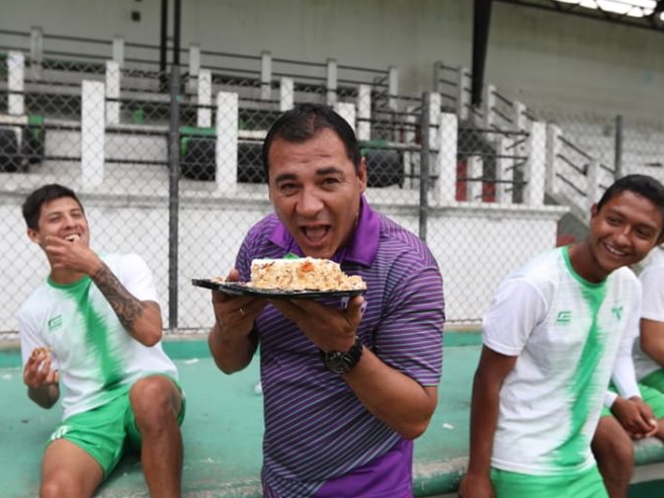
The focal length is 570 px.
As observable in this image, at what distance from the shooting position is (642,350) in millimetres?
2843

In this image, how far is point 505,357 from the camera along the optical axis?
1.86m

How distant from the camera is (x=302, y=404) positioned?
4.62 feet

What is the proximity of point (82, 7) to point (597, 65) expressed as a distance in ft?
43.5

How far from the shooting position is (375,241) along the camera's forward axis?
1342 mm

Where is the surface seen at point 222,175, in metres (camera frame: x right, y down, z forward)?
(-1.39, -0.92, 7.24)

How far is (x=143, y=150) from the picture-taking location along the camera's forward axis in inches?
351

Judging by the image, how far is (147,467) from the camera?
175cm

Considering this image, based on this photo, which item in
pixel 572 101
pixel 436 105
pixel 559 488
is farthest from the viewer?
pixel 572 101

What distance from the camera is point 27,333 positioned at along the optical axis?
2.16 metres

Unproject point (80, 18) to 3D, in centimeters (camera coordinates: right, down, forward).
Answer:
(-533, -485, 1218)

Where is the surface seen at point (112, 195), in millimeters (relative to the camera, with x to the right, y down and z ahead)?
(-2611, -623, 6779)

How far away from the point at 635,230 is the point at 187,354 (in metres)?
3.55

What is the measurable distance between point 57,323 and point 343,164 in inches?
54.6

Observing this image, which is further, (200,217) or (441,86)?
(441,86)

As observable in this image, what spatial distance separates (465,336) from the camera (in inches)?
218

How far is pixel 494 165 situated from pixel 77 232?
9.01 meters

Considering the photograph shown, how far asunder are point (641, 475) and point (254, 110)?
888 centimetres

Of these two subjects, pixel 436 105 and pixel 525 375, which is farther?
pixel 436 105

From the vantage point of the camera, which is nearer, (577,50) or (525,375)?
(525,375)

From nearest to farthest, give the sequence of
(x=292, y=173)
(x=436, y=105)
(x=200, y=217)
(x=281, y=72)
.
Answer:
(x=292, y=173) → (x=200, y=217) → (x=436, y=105) → (x=281, y=72)

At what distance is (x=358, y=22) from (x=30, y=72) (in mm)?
7540

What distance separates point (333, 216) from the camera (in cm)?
129
